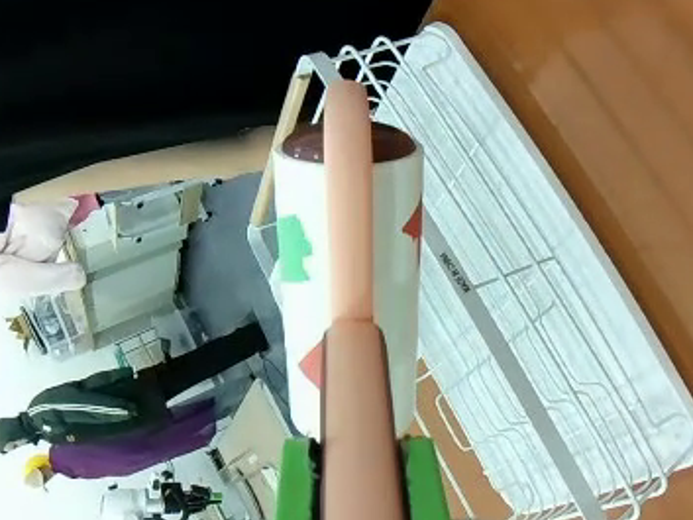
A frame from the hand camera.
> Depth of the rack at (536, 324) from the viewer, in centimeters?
The depth is 61.6 cm.
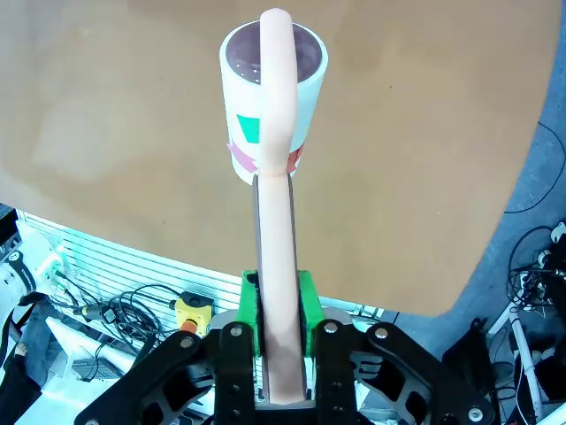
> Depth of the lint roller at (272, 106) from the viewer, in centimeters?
The depth is 11.8 cm.
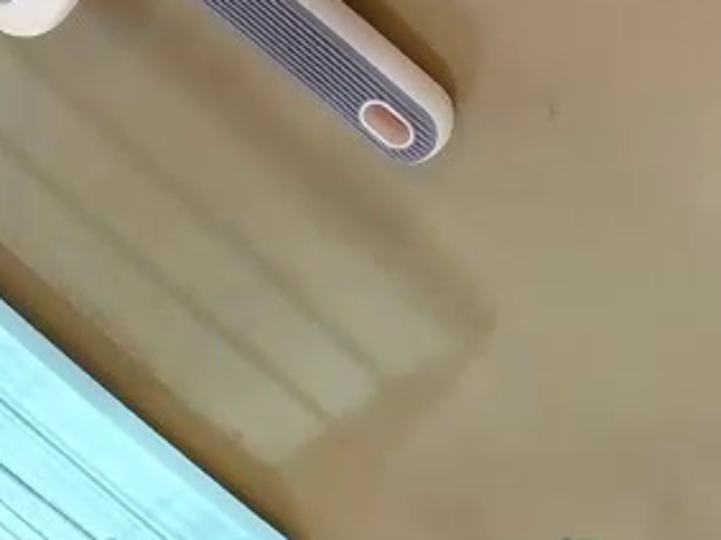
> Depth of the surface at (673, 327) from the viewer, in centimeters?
The depth is 28.8 cm.
